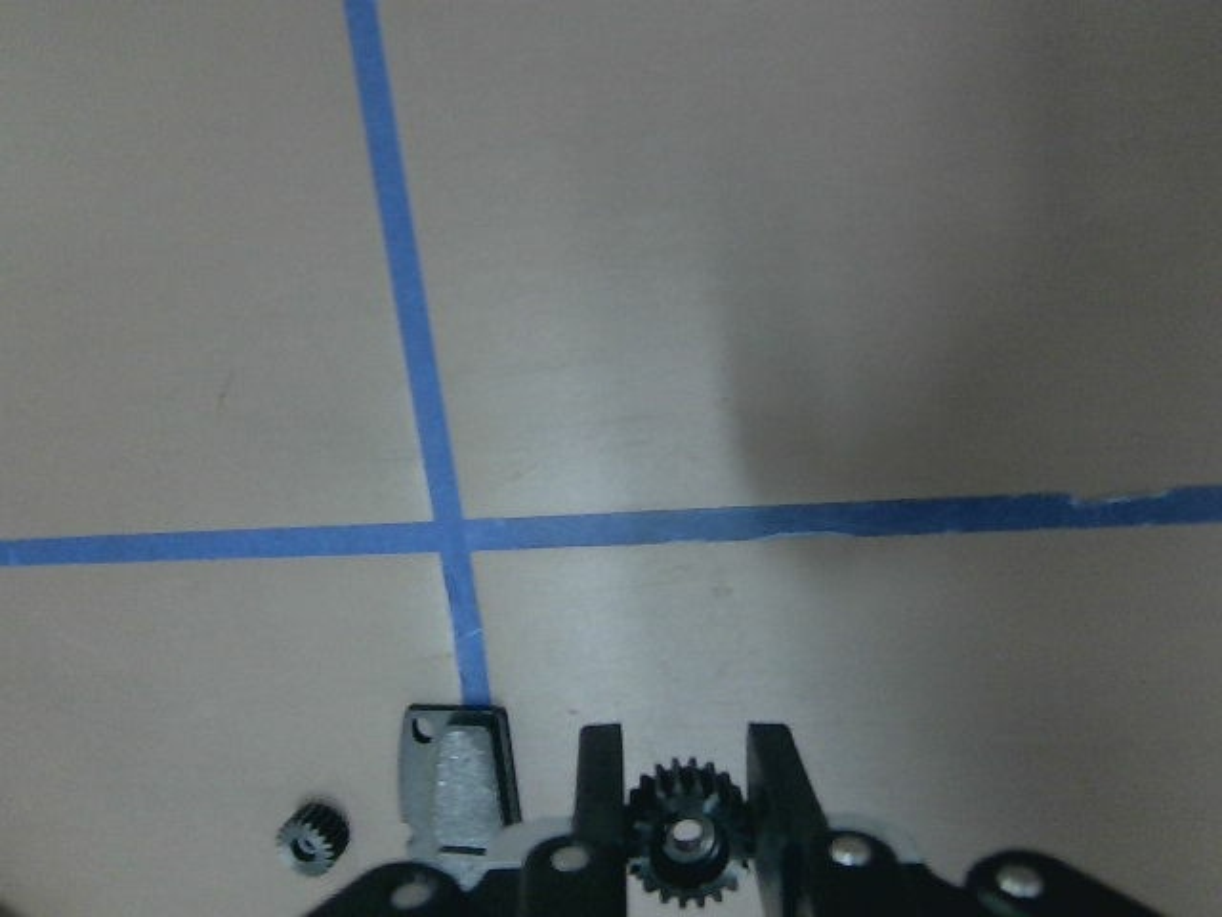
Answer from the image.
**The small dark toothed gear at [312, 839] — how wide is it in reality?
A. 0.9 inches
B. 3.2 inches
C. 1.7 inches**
A

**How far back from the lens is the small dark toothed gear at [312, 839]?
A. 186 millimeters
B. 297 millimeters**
B

